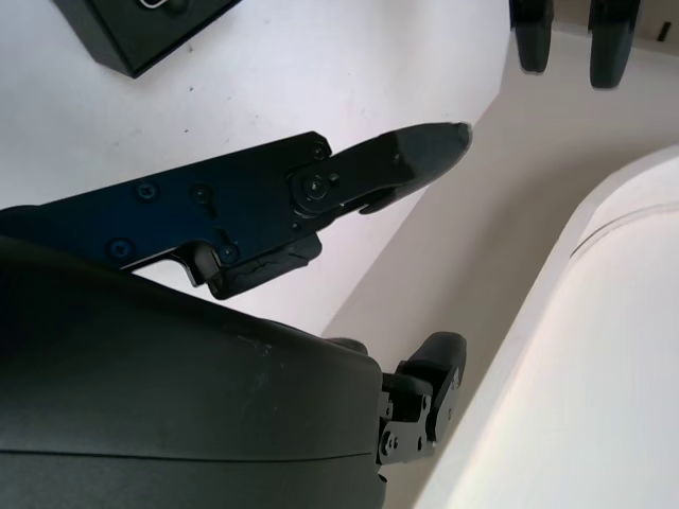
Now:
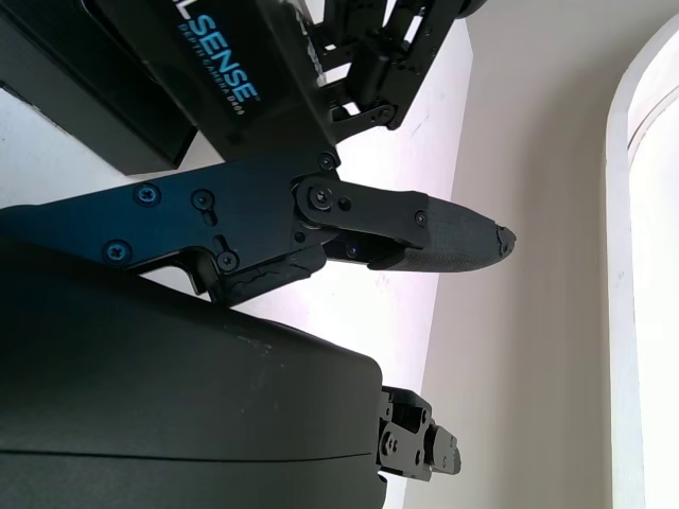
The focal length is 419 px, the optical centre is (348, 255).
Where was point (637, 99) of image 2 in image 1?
[609, 204]
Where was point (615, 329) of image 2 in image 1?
[493, 386]
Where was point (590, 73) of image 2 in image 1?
[589, 164]
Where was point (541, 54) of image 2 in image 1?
[558, 127]
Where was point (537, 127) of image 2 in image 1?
[523, 190]
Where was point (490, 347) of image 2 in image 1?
[393, 359]
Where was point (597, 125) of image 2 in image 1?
[572, 211]
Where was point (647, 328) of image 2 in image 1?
[526, 399]
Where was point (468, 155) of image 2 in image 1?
[454, 186]
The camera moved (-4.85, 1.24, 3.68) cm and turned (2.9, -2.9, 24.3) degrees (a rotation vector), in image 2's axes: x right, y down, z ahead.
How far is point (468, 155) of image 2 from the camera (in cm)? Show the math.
Match in image 1: (454, 186)
Lens distortion: small
Without the rotation = (454, 186) rotated by (-2.9, 2.9, -24.3) degrees = (441, 164)
Disparity in x = 441 - 468 = -27 px
Pixels from centre = 441 - 348 = 93 px
Depth = (focal length · move right - pixels from centre · move ahead) / disparity = (419 · (-4.85) - 93 · 3.68) / (-27) = (-2032.15 - 342.24) / (-27) = -2374.39 / (-27) = 87.9 cm
